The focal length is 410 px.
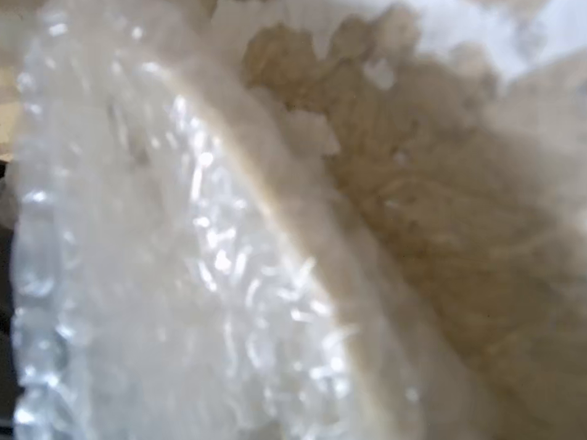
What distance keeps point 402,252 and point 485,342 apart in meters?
0.015

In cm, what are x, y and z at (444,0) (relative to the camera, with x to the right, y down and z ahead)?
(1.6, -2.2, 4.8)

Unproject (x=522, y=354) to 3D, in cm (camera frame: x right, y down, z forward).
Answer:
(2.7, 1.5, 5.0)

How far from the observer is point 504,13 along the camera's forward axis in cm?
4.4

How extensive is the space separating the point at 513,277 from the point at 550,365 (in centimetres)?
1.0

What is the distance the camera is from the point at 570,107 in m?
0.042

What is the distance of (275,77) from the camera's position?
0.227 feet

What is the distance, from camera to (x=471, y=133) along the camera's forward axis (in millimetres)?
49

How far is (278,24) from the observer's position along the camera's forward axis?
0.066 meters

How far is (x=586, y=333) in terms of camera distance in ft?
0.146

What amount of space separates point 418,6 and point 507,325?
3.6 cm

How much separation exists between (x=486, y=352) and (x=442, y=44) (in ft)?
0.116

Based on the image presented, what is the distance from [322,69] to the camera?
6.2cm

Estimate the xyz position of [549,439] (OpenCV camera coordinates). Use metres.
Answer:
(0.030, 0.025, 0.049)

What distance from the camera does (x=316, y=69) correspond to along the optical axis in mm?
63

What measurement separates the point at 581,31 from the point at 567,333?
0.028m

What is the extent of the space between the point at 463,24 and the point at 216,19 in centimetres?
4.5

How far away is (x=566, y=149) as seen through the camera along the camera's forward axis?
43 millimetres
